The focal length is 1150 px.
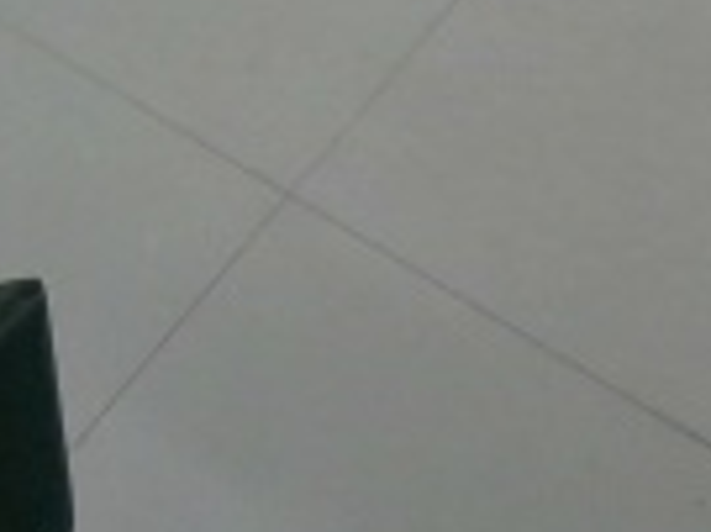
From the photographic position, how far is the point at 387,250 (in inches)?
8.12

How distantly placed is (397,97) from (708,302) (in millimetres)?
71

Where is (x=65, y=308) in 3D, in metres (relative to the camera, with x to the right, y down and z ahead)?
(-0.050, 0.007, 0.212)

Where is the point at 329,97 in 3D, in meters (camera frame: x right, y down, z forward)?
(-0.004, -0.033, 0.224)

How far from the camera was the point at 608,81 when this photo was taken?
215mm

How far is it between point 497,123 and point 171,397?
77mm

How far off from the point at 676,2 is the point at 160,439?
12.8 cm

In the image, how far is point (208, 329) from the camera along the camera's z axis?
0.205m

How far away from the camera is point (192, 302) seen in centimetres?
20.8

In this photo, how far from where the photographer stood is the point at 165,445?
0.646ft

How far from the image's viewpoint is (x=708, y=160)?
20.4 centimetres

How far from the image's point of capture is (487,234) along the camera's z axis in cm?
20.4

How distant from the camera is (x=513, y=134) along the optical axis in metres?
0.213

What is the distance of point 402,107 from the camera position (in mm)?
220

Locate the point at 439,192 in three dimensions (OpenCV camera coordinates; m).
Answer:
(0.016, -0.014, 0.210)

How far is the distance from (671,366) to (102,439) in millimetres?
96
